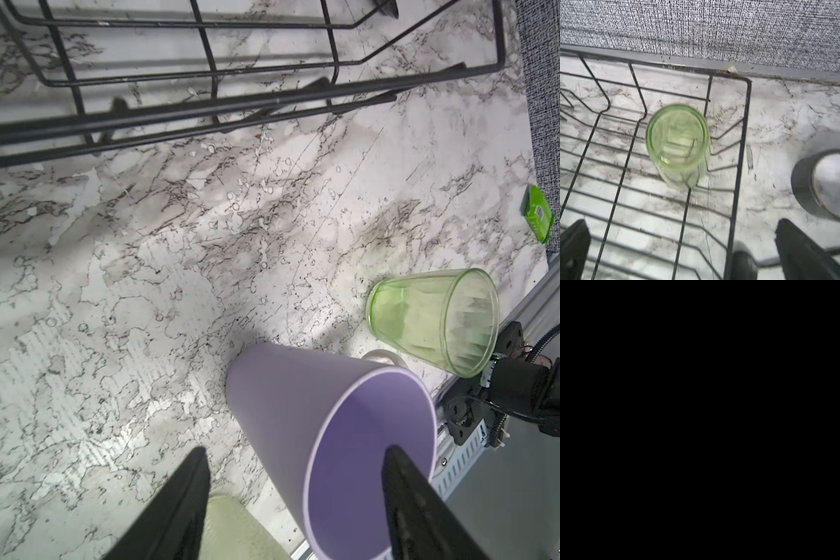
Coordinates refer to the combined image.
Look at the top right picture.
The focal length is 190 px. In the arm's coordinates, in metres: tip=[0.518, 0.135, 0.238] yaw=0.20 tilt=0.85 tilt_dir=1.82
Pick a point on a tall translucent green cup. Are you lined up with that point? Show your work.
Tall translucent green cup: at (677, 139)
Where the gripper would land if lowered vertically: (690, 215)
Gap right in the picture ~ -0.009 m
Gap up in the picture ~ 0.065 m
Picture right, in the arm's axes = (cos(yaw), sin(yaw)) = (cos(0.20), sin(0.20)) = (0.980, 0.199)
Picture up, in the arm's axes = (-sin(yaw), cos(yaw)) = (-0.199, 0.980)
Move = gap right * picture right + gap up * picture up = -0.009 * (0.980, 0.199) + 0.065 * (-0.199, 0.980) = (-0.022, 0.062) m
Target = tip + move = (0.518, 0.135) + (-0.022, 0.062) = (0.496, 0.197) m
Length of the move = sqrt((-0.022)**2 + 0.062**2) = 0.066 m
Lined up (within 0.02 m)? 0.066 >= 0.02, so no
